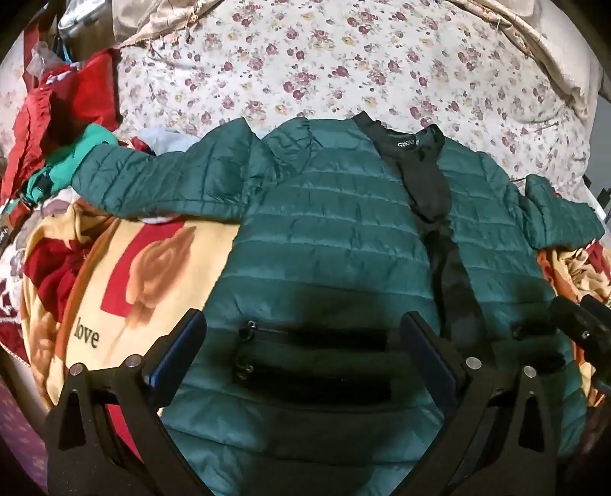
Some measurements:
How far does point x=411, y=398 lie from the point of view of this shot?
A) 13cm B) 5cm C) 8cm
A) 13cm
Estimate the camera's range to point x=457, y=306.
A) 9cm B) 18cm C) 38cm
B) 18cm
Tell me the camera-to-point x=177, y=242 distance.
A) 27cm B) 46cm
A) 27cm
